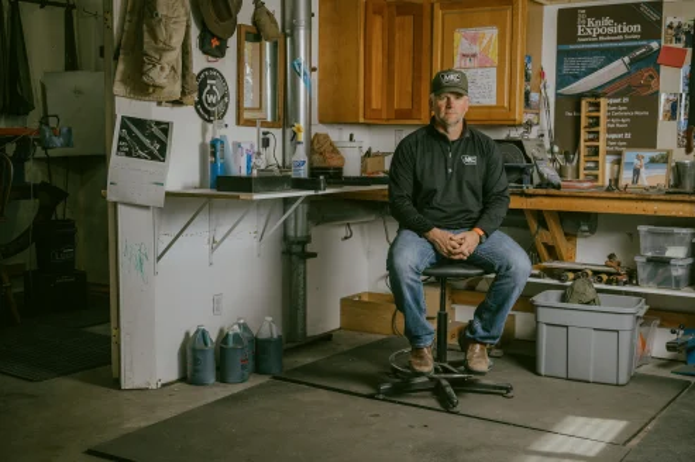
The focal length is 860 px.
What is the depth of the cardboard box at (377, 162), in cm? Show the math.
Edge pixels: (361, 163), (390, 163)
Physical span ≈ 17.4 cm
Span in the image = 390 - 361 = 29 px
Distance = focal length × physical span / span in the image = 860 × 17.4 / 29 = 516.0 cm
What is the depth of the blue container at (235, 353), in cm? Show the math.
Edge pixels: (234, 323), (234, 383)
Physical span ≈ 28.5 cm
Span in the image = 383 - 323 = 60 px
Distance = focal length × physical span / span in the image = 860 × 28.5 / 60 = 408.5 cm
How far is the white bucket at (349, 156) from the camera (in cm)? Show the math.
Edge pixels: (348, 140), (348, 176)
Physical span ≈ 20.6 cm
Span in the image = 176 - 140 = 36 px
Distance = focal length × physical span / span in the image = 860 × 20.6 / 36 = 492.1 cm
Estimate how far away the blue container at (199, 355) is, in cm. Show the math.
Edge pixels: (201, 325), (201, 385)
Physical span ≈ 28.4 cm
Span in the image = 385 - 325 = 60 px
Distance = focal length × physical span / span in the image = 860 × 28.4 / 60 = 407.1 cm
